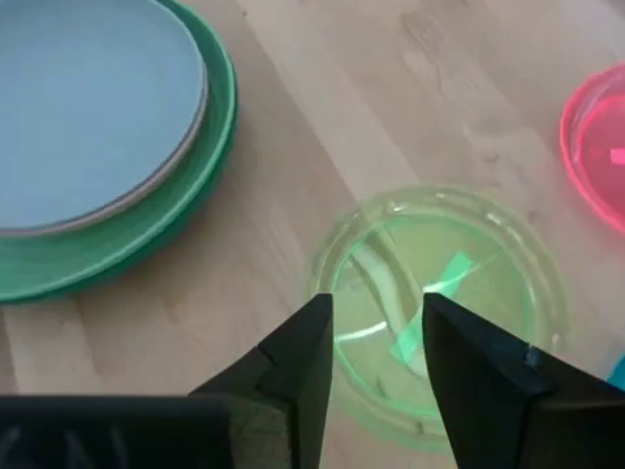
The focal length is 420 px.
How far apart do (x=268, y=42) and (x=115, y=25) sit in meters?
0.11

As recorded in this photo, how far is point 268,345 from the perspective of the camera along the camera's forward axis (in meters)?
0.07

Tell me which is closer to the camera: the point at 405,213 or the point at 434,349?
the point at 434,349

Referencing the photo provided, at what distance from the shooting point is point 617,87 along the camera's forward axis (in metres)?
0.30

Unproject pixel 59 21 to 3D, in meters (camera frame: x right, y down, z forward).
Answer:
(-0.182, -0.153, 0.311)

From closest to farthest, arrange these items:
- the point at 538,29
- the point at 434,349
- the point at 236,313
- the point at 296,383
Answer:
the point at 296,383
the point at 434,349
the point at 236,313
the point at 538,29

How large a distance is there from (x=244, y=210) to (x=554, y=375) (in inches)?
9.44

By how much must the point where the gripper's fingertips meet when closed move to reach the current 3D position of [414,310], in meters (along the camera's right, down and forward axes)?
(0.044, 0.026, 0.139)

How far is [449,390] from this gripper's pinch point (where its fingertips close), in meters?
0.03

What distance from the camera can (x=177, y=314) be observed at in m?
0.26

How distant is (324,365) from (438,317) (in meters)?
0.03

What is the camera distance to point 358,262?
0.26 meters

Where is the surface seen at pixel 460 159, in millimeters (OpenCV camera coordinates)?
(102, -52, 287)

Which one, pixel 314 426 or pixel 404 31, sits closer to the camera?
pixel 314 426

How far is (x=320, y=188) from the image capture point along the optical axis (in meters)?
0.29

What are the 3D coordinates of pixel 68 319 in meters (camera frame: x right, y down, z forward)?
(-0.149, 0.052, 0.263)

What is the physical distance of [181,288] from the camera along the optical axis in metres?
0.27

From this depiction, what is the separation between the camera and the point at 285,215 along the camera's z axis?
11.02 inches

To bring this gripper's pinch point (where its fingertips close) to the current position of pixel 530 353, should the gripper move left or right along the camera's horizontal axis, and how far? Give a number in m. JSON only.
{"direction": "right", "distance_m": 0.021}

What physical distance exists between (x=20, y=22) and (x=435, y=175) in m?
0.31

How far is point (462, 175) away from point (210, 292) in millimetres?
182

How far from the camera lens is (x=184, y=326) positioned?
25.5 cm

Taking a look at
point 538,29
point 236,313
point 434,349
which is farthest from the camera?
point 538,29

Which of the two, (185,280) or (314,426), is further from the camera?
(185,280)

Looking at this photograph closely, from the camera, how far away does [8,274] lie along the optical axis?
23.6 cm

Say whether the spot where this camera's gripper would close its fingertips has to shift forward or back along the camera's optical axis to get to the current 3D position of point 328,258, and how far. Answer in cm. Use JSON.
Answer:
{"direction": "forward", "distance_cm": 15.7}

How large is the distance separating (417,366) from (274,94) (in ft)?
0.72
